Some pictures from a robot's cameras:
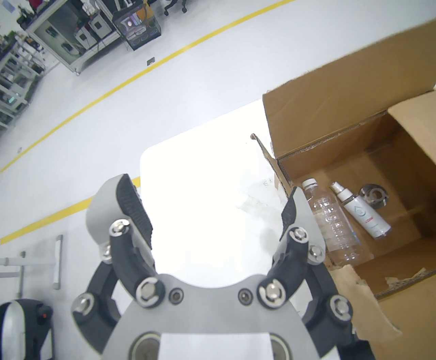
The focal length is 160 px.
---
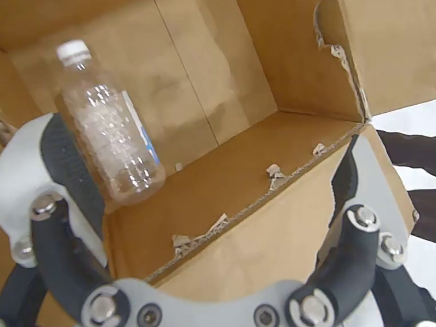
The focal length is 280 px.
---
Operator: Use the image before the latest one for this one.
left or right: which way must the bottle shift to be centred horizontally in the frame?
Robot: Left.
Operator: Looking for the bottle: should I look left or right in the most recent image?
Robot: Left.
